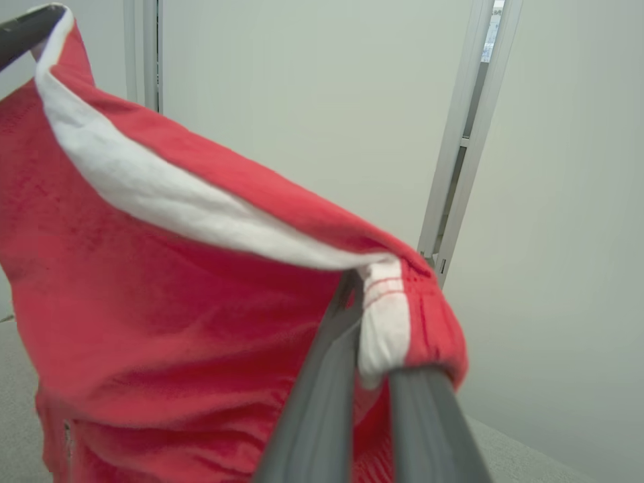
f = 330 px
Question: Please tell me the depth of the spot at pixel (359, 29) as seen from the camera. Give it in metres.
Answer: It's about 0.721 m away.

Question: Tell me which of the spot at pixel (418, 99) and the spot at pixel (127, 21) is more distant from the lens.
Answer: I think the spot at pixel (127, 21).

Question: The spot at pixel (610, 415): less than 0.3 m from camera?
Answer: No

